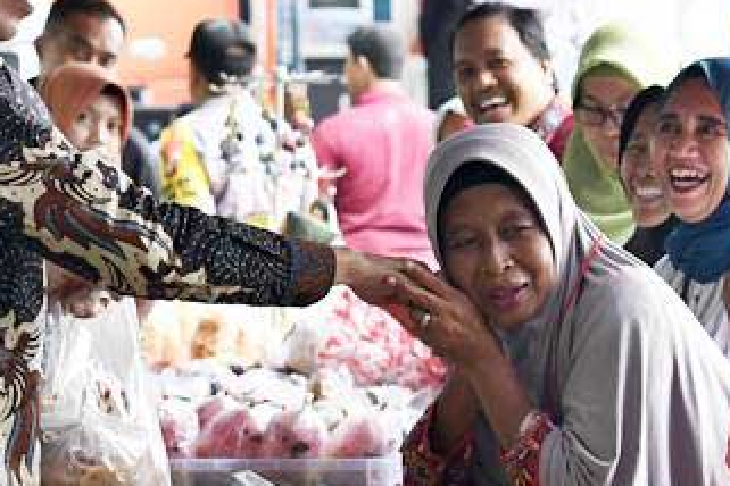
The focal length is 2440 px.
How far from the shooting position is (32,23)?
1088 centimetres

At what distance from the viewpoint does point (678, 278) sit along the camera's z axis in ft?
14.8

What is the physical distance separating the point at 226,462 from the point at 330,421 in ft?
0.86

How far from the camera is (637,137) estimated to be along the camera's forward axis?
16.1 ft

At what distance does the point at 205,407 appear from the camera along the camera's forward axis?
4.63m

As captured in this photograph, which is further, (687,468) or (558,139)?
(558,139)

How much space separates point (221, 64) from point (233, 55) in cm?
5

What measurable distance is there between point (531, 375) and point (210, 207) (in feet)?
14.8

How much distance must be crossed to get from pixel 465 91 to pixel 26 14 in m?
3.75

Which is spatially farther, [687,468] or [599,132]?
[599,132]

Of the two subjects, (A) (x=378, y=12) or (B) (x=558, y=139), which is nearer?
(B) (x=558, y=139)

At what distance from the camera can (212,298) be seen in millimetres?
2820

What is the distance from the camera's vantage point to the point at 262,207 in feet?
26.9

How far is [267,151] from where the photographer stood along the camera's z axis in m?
8.32

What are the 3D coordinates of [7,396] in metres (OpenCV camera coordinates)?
(-0.40, 0.17, 2.77)

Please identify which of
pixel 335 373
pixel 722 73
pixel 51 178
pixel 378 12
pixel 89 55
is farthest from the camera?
pixel 378 12

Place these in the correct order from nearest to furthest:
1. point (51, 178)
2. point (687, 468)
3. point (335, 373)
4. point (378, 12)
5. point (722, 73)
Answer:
point (51, 178) → point (687, 468) → point (722, 73) → point (335, 373) → point (378, 12)

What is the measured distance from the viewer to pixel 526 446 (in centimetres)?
349

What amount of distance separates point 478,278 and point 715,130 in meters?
1.05

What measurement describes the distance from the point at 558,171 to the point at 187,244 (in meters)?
1.01

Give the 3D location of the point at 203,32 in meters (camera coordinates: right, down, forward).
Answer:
(-0.57, -0.74, 8.64)

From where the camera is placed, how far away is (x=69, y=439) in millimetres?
3183

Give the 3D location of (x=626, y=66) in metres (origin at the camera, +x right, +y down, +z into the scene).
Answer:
(0.62, -0.42, 5.80)
